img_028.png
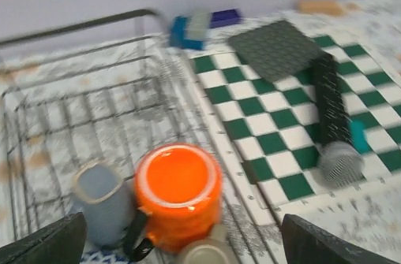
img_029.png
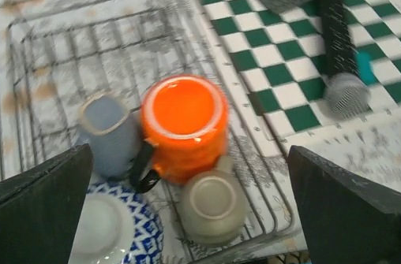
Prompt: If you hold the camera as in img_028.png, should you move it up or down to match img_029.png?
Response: down

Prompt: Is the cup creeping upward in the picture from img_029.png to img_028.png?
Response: no

